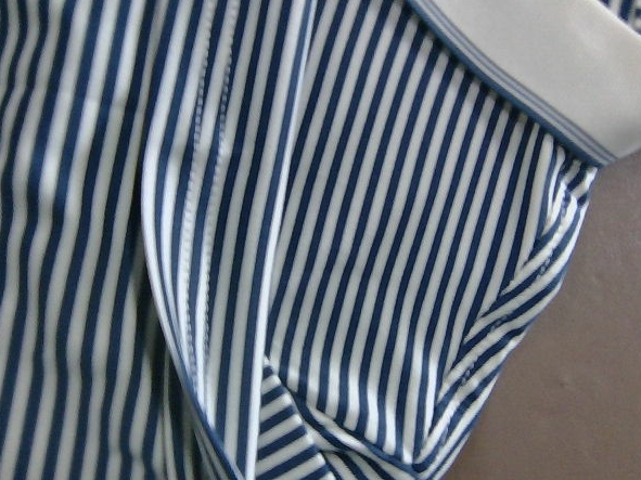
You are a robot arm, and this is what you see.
- nearer item, the point at (414, 249) vs the point at (101, 91): The point at (101, 91)
- the point at (85, 383) z distance from camera: 0.129 m
- viewer distance to the point at (328, 335): 0.149 m
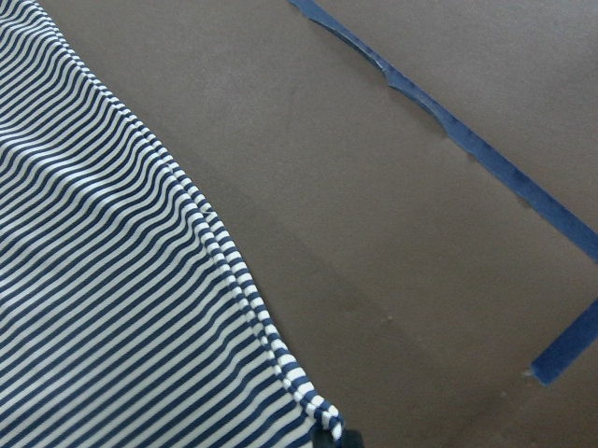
- nearer item, the point at (60, 432) vs the point at (321, 54): The point at (60, 432)
- the point at (422, 189) z distance from camera: 0.207 m
- viewer distance to the point at (357, 396): 0.184 m
